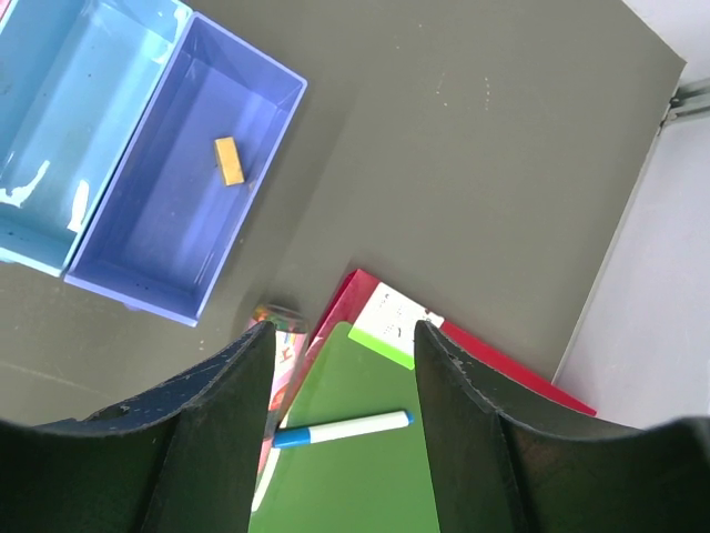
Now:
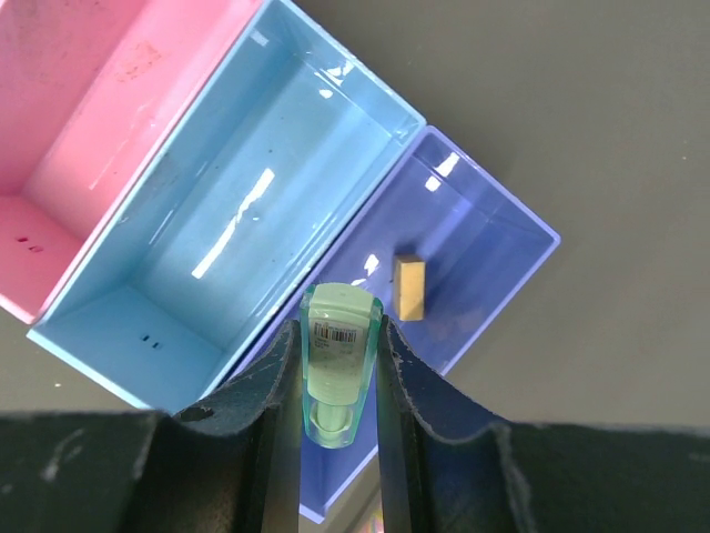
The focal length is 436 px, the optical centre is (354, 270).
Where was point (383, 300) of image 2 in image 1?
[213, 180]
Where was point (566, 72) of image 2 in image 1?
out of view
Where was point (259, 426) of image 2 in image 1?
on the gripper
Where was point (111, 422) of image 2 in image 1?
on the gripper
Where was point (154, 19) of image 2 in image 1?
out of view
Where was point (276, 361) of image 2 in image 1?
on the gripper
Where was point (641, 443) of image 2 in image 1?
on the gripper
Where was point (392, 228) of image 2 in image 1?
[205, 123]
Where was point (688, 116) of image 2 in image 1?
[389, 19]
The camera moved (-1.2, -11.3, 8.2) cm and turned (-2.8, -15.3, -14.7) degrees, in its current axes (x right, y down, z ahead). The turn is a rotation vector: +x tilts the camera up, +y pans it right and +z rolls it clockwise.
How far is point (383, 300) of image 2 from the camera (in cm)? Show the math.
Match in image 1: (213, 180)
Lens distortion: small
Without the rotation = (213, 180) rotated by (2.8, 15.3, 14.7) degrees = (361, 144)
Disparity in y = 144 - 300 = -156 px
Pixels from centre = 144 - 270 = -126 px
Depth = (focal length * move down - pixels from centre * move ahead) / disparity = (436 * (-11.3) - (-126) * 8.2) / (-156) = (-4926.8 - (-1033.2)) / (-156) = -3893.6 / (-156) = 25.0 cm
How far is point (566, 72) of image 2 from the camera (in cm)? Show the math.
Match in image 1: out of view, so can't triangulate
Depth by eye ≈ 23.3 cm
